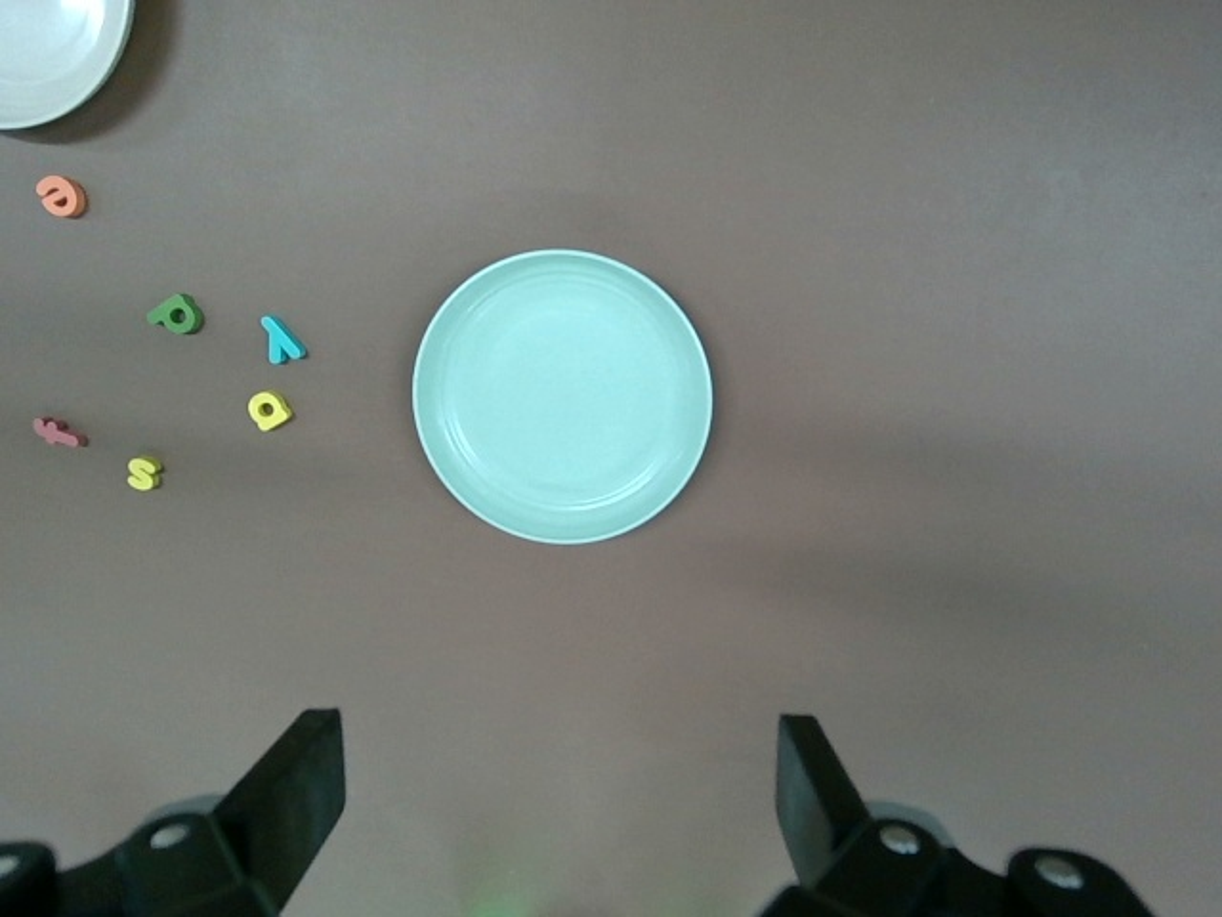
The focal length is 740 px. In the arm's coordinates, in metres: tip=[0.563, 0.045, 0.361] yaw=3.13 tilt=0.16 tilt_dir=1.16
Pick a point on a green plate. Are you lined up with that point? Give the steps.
Green plate: pixel (564, 396)
Where the gripper would land: (626, 413)
Error right in the picture: about -0.043 m
Error up in the picture: about 0.012 m
Picture right, in the arm's axes = (cos(yaw), sin(yaw)) = (cos(3.13), sin(3.13)) = (-1.000, 0.012)
Picture up, in the arm's axes = (-sin(yaw), cos(yaw)) = (-0.012, -1.000)
Move = error right * picture right + error up * picture up = -0.043 * (-1.000, 0.012) + 0.012 * (-0.012, -1.000) = (0.043, -0.013) m
Target = tip + move = (0.563, 0.045) + (0.043, -0.013) = (0.606, 0.032) m
Distance to move = sqrt(0.043^2 + (-0.013)^2) = 0.045 m
Lined up (within 0.02 m)? 0.045 >= 0.02, so no
